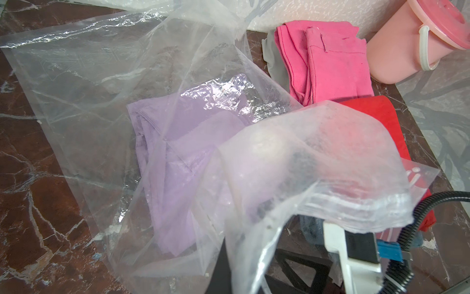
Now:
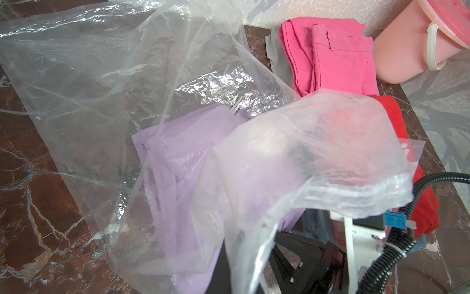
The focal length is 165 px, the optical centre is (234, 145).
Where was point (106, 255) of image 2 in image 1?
[106, 256]
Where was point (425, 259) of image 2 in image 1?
[423, 256]
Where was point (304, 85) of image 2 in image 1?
[299, 87]
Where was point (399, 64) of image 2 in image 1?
[393, 65]
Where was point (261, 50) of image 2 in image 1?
[257, 53]
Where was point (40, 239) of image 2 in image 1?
[41, 240]
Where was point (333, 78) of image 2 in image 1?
[328, 79]
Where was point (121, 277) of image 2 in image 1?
[121, 277]
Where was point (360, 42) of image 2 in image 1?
[354, 43]
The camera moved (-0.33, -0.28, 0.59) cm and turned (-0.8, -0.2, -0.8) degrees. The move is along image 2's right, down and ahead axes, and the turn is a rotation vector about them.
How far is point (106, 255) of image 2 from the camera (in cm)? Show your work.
In image 1: (106, 256)
Lens distortion: small, but non-square pixels can throw off triangulation
Depth ≈ 23.5 cm
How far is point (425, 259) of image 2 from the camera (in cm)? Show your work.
In image 1: (423, 256)
Lens distortion: small, but non-square pixels can throw off triangulation
Depth ≈ 38.1 cm
